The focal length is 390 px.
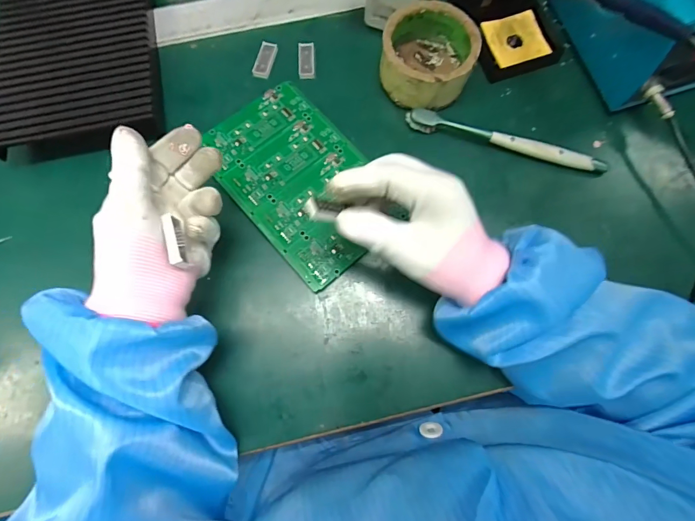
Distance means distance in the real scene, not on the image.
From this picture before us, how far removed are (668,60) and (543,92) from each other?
9.6cm

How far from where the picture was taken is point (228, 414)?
311mm

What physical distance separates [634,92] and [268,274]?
0.369 meters

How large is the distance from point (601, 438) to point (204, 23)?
0.507 m

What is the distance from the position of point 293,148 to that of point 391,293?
0.163m

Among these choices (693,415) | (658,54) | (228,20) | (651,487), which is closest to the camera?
(651,487)

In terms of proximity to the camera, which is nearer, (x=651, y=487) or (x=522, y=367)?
(x=651, y=487)

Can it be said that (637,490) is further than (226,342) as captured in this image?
No

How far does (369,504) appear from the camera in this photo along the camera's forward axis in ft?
0.786

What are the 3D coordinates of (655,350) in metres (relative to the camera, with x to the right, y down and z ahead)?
(0.205, 0.060, 0.257)

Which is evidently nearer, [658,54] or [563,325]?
[563,325]

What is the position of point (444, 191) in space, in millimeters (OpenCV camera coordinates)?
(64, -45, 253)

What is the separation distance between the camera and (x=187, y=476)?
0.255 meters

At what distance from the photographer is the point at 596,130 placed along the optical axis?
37.8 cm

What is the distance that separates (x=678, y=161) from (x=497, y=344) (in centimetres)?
27.8

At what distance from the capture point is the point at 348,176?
257mm

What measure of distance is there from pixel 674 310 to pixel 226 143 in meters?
0.378

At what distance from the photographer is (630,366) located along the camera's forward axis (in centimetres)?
25.7

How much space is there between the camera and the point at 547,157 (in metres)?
0.356

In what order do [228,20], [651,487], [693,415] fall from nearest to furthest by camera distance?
[651,487] → [693,415] → [228,20]

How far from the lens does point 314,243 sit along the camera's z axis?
33.8 centimetres

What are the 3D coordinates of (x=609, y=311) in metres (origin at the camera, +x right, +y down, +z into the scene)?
(0.172, 0.033, 0.253)

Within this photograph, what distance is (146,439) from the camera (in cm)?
23.0
